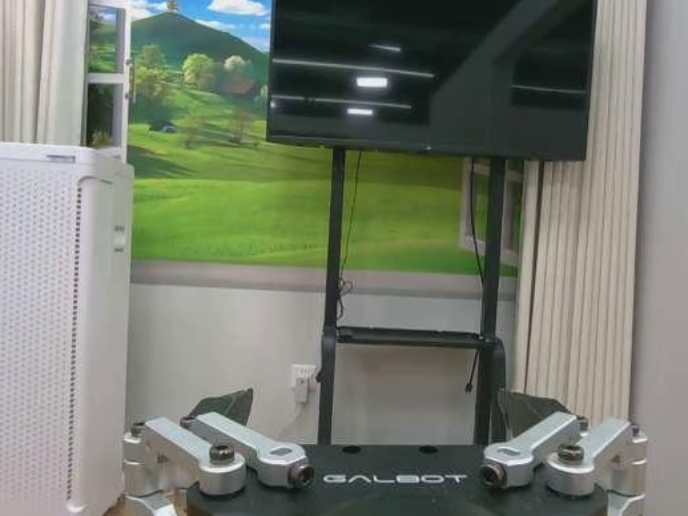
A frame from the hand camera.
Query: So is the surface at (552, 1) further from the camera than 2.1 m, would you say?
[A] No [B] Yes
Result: A
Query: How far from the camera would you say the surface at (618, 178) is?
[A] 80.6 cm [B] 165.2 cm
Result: B
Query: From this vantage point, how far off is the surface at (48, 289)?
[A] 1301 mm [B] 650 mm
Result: A
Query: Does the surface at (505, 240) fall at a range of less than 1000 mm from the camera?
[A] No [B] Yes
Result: A
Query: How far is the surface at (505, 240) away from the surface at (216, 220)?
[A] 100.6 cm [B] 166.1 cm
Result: A
